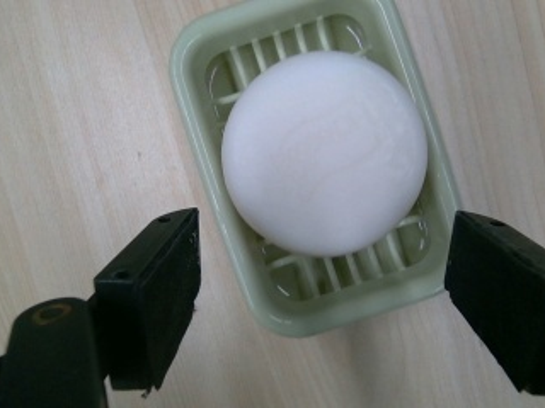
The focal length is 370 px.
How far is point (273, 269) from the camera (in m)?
0.150
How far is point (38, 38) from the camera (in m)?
0.168
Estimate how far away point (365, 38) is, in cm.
13.8
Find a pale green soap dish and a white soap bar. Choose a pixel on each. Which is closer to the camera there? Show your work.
Pale green soap dish: at (309, 293), depth ≈ 14.7 cm
White soap bar: at (326, 155), depth ≈ 11.0 cm
Comparison: 11.0 < 14.7
Closer to the camera: white soap bar
